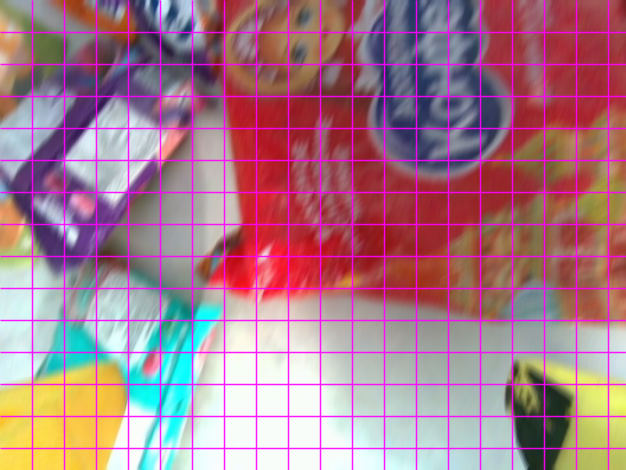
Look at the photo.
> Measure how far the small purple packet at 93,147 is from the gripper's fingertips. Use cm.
24.9 cm
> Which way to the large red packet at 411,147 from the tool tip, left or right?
right
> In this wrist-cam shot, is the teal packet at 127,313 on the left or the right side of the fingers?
left
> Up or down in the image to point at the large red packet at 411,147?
up
